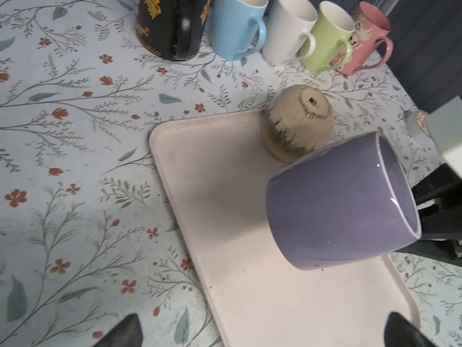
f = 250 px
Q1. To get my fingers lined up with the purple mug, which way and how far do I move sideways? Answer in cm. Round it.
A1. 5 centimetres right

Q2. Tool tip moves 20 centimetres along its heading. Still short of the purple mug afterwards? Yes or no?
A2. No

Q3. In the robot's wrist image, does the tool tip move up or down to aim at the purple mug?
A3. Up

